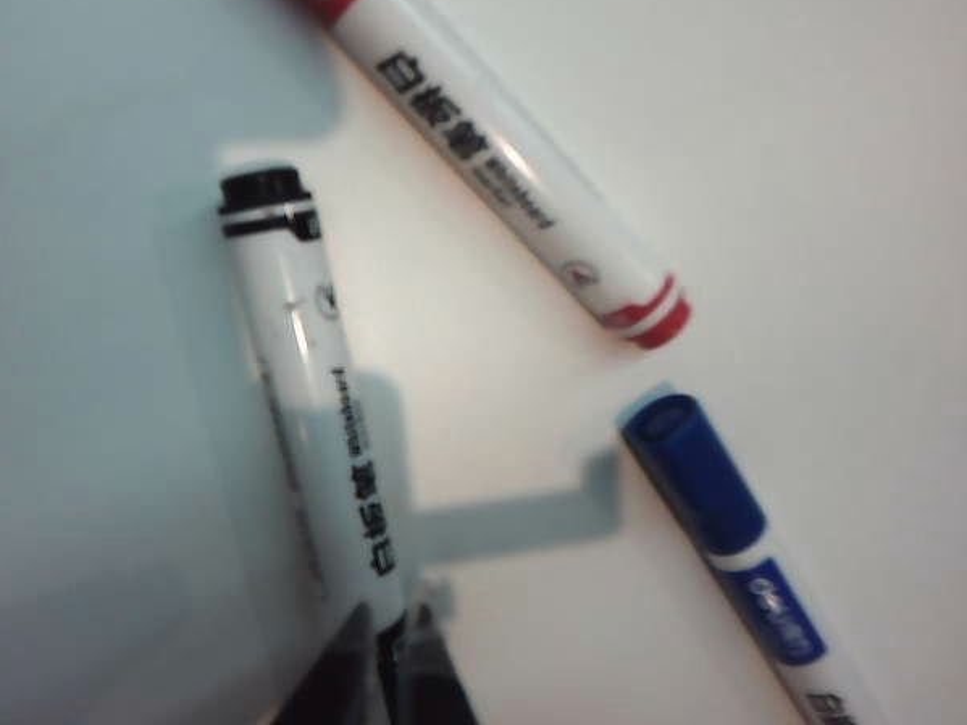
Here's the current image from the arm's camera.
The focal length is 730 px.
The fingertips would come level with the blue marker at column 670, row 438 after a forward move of two inches.
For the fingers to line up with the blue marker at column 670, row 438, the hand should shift two inches right.
